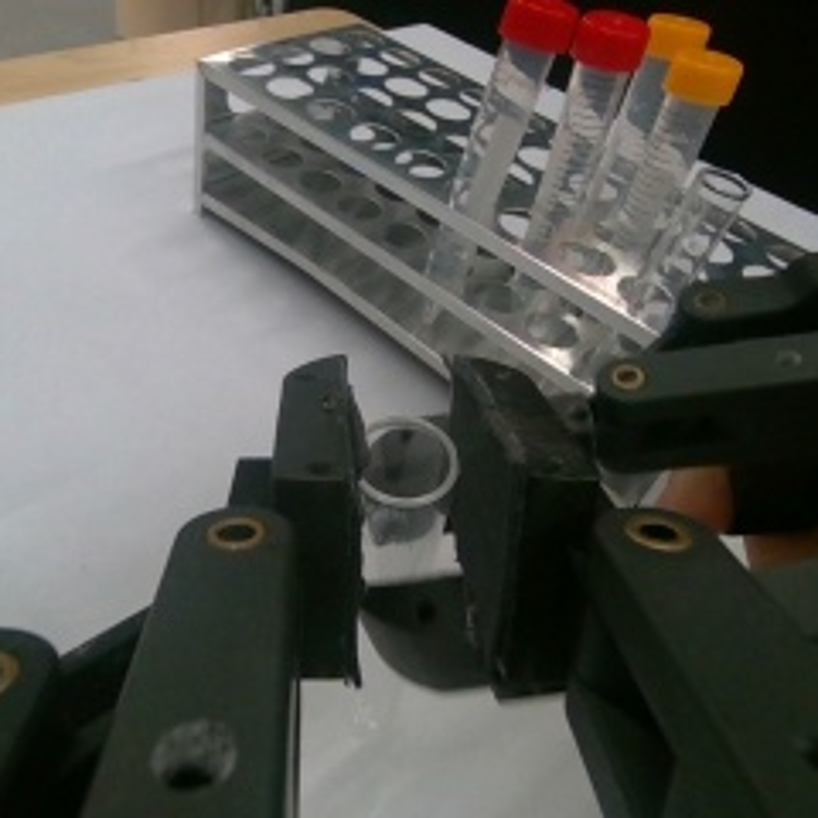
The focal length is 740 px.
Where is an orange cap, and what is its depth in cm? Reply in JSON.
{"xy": [703, 80], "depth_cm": 22.4}
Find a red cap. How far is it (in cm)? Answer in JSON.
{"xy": [611, 39], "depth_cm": 21.3}
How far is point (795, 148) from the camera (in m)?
0.921
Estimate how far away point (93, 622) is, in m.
0.207
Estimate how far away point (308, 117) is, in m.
0.282
